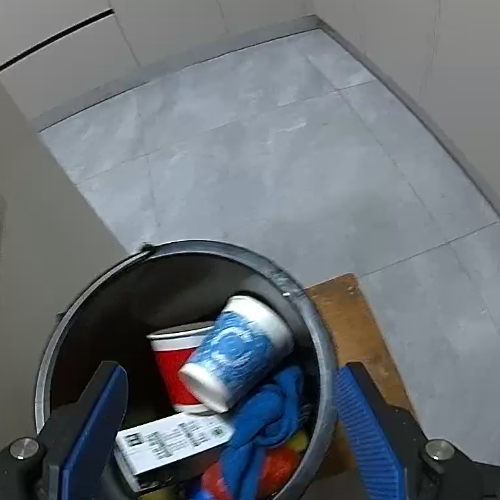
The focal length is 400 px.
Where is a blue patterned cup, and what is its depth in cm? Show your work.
Position in the image: (249, 337)
Edge pixels: (211, 330), (260, 380)
Size in pixels = sqrt((260 - 211)**2 + (380 - 330)**2) = 70 px
True size ~ 6.3 cm
Distance = focal length * true size / size in pixels = 400 * 6.3 / 70 = 36.0 cm
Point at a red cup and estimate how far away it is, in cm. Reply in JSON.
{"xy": [172, 346], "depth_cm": 38.0}
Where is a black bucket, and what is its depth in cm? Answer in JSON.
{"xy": [172, 284], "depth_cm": 36.7}
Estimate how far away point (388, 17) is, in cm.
105.5
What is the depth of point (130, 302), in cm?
37.0
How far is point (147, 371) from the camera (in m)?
0.429
